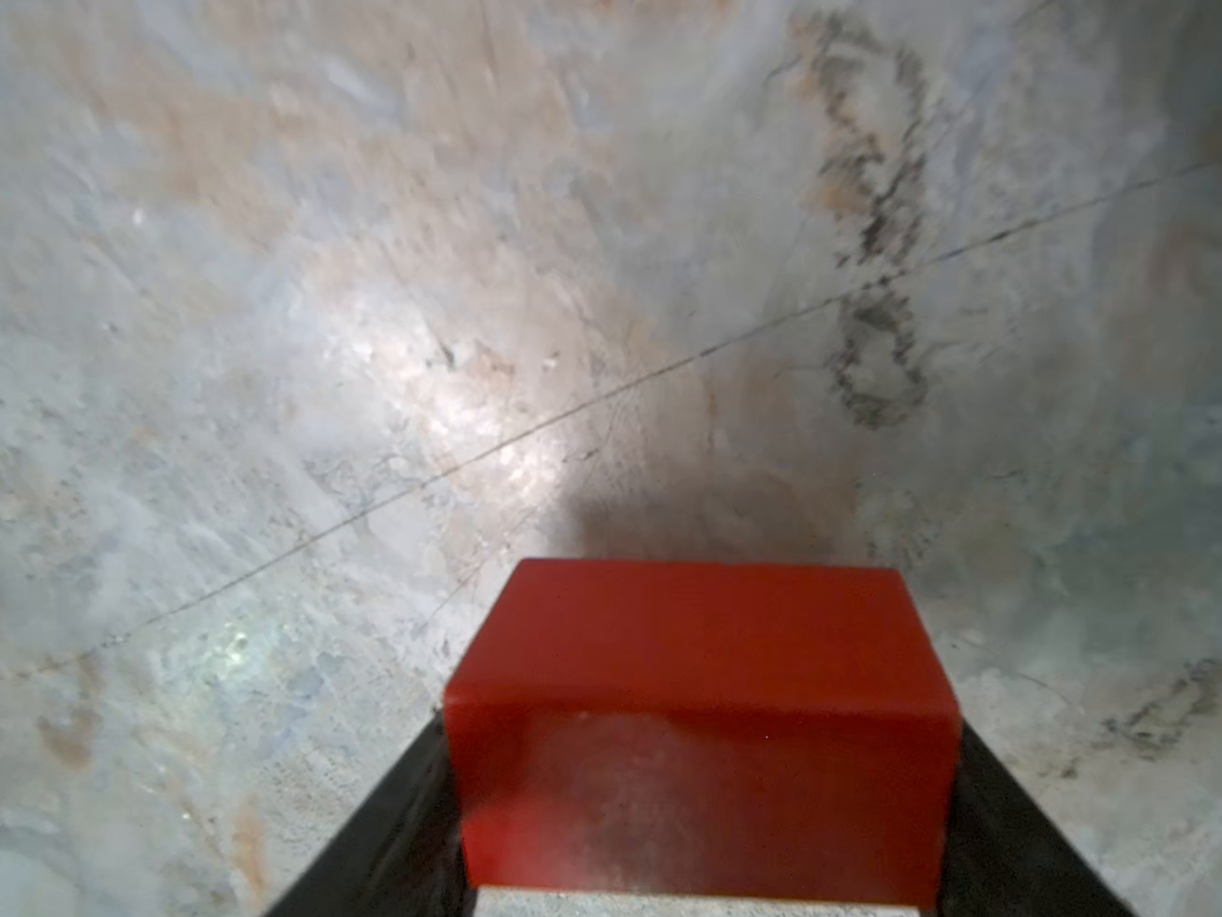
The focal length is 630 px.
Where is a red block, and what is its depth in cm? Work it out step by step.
Location: (707, 723)
Endpoints: (445, 716), (958, 740)
Size in pixels = sqrt((958 - 445)^2 + (740 - 716)^2) = 514 px
True size: about 6.1 cm
Depth = focal length * true size / size in pixels = 630 * 6.1 / 514 = 7.5 cm
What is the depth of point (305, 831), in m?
0.128
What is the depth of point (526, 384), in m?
0.102
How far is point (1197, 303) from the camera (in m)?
0.098
